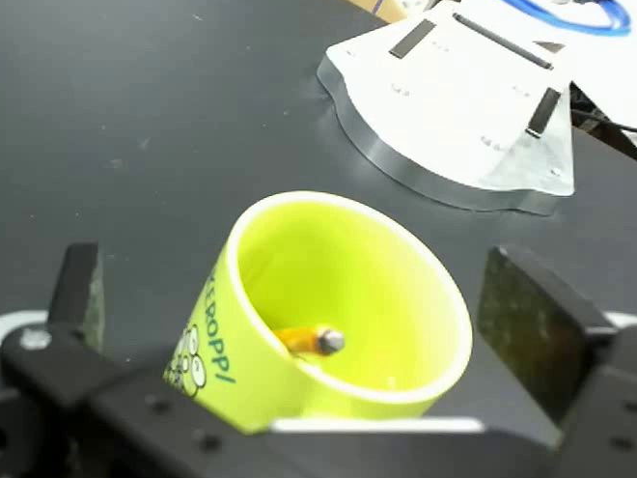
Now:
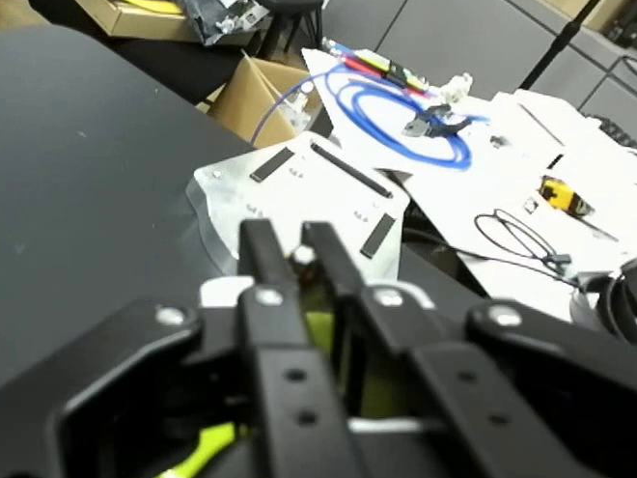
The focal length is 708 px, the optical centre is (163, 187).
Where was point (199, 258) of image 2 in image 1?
[340, 144]
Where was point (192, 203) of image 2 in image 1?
[325, 85]
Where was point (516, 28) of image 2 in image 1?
out of view
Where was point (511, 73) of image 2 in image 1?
out of view
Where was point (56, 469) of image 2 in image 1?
on the gripper
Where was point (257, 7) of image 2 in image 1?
out of view
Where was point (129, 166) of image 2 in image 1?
[251, 49]
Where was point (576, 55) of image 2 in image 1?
out of view
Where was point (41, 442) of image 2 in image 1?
on the gripper
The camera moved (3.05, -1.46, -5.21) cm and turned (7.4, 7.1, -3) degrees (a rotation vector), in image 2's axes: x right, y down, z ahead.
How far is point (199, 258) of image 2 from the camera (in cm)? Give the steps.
Match in image 1: (340, 144)
Lens distortion: small
With the camera's turn undone = (340, 144) rotated by (-7.4, -7.1, 3) degrees = (249, 242)
Shift in x = 249 - 199 = 50 px
Pixels from centre = 249 - 163 = 86 px
Depth = (focal length × move right - pixels from centre × move ahead) / shift = (708 × 3.05 - 86 × (-5.21)) / 50 = (2159.4 - (-448.06)) / 50 = 2607.46 / 50 = 52.1 cm
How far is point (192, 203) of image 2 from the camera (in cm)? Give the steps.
Match in image 1: (325, 85)
Lens distortion: small
With the camera's turn undone = (325, 85) rotated by (-7.4, -7.1, 3) degrees = (236, 184)
Shift in x = 236 - 192 = 44 px
Pixels from centre = 236 - 163 = 73 px
Depth = (focal length × move right - pixels from centre × move ahead) / shift = (708 × 3.05 - 73 × (-5.21)) / 44 = (2159.4 - (-380.33)) / 44 = 2539.73 / 44 = 57.7 cm
